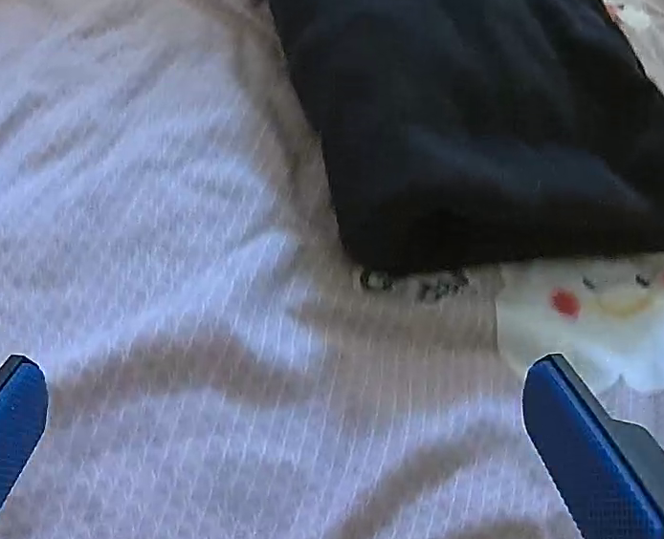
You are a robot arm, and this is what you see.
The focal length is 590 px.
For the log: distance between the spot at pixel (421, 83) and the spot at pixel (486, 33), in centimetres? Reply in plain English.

The Euclidean distance from the spot at pixel (421, 83) to the spot at pixel (486, 33) measures 4.9 cm.

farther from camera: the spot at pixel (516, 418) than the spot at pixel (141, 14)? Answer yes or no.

no

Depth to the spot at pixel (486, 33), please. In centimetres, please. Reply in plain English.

The spot at pixel (486, 33) has a depth from the camera of 22.6 cm.

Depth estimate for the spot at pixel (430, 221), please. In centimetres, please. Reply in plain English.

The camera's distance to the spot at pixel (430, 221) comes out to 19.6 cm.

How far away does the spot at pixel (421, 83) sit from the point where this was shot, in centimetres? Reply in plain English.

The camera depth at the spot at pixel (421, 83) is 20.5 cm.

